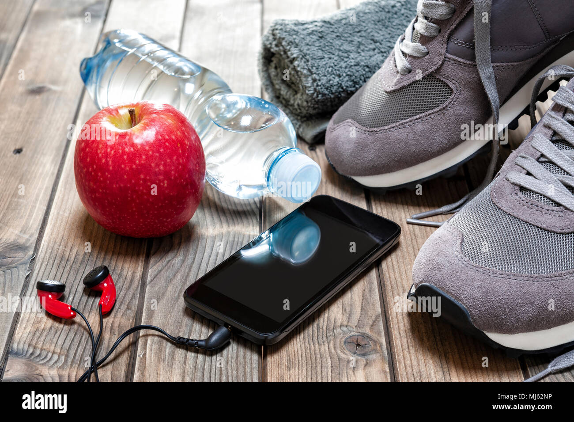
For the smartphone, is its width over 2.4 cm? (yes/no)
Yes
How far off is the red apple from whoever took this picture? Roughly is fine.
46 cm
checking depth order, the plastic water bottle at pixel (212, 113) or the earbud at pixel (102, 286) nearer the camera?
The earbud
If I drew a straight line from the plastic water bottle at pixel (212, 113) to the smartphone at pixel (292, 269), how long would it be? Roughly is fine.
13 cm
